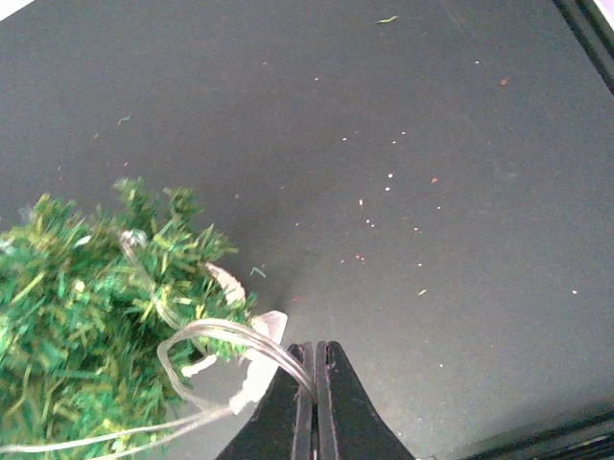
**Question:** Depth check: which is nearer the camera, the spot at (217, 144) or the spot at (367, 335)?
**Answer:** spot at (367, 335)

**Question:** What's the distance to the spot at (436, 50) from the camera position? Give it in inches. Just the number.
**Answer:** 15.5

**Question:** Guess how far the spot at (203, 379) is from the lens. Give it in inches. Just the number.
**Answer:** 15.9

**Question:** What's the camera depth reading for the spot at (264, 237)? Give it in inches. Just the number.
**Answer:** 16.1

